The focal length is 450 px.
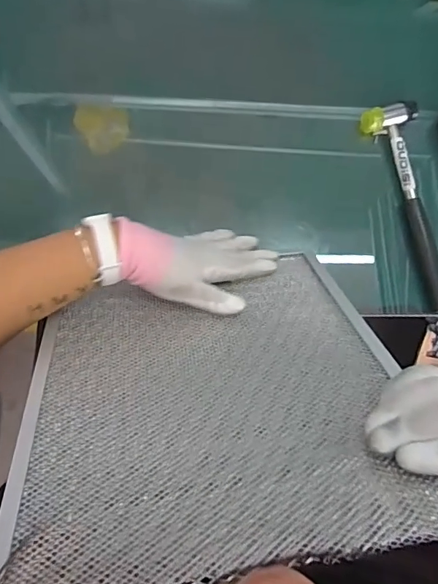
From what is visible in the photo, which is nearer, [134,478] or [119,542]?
[119,542]

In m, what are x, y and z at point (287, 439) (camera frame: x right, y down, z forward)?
(0.045, 0.099, 0.299)

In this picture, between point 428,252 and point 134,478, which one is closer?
point 134,478

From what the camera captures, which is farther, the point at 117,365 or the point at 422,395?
the point at 117,365

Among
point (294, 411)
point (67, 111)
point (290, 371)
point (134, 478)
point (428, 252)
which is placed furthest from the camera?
point (67, 111)

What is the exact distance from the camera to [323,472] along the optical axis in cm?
27.4

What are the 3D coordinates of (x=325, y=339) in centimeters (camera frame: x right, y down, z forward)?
(8.9, 4.1, 38.4)

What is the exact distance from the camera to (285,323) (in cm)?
40.6

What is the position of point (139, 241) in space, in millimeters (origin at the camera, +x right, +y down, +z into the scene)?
(-71, -44, 403)

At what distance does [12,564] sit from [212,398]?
162mm

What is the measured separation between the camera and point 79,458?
29.0 centimetres

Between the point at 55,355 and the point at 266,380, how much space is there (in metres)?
0.176

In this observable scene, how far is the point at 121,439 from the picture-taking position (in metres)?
0.304

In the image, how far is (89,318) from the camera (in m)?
0.418

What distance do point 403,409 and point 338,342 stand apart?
0.106m

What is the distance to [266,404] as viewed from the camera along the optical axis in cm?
32.6

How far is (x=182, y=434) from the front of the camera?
305 millimetres

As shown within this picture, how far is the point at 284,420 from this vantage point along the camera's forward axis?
1.032ft

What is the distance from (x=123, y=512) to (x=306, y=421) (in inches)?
5.31

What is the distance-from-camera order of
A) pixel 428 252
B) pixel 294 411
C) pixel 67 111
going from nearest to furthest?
pixel 294 411, pixel 428 252, pixel 67 111

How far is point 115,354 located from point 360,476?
0.685 ft

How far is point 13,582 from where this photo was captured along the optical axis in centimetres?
22.3

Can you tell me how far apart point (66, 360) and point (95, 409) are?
60mm
